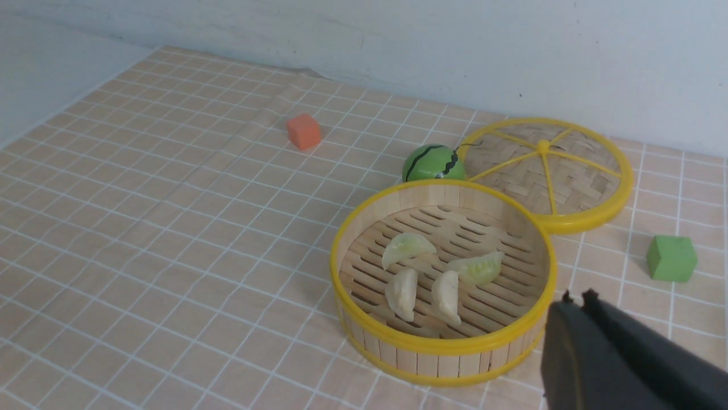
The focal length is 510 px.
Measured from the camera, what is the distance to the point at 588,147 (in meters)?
0.70

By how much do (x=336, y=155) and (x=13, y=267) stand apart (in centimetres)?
46.0

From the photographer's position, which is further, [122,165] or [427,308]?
[122,165]

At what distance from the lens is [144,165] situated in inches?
32.67

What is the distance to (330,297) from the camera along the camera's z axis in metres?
0.59

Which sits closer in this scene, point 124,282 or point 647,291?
point 647,291

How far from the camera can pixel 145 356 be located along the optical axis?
1.808ft

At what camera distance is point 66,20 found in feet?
4.36

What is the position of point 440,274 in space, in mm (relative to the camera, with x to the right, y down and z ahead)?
(70, 64, 552)

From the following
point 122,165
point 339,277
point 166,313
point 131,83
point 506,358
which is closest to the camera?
point 506,358

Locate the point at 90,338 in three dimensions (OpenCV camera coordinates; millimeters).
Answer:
(-316, 138, 576)

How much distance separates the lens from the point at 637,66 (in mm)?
681

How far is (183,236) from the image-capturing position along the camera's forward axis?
69.3cm

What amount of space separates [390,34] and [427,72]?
8.5 cm

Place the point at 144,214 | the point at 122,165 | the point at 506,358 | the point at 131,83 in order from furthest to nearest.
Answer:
the point at 131,83
the point at 122,165
the point at 144,214
the point at 506,358

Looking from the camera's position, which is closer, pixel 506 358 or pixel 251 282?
pixel 506 358

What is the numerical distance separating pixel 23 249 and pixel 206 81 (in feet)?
1.56

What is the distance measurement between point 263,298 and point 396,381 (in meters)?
0.19

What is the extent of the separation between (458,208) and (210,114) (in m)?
0.54

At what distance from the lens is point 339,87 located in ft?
3.15

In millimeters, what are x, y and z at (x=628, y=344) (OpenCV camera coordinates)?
(44, 23, 91)

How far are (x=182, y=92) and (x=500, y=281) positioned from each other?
760 millimetres

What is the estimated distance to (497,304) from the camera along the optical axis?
506 mm
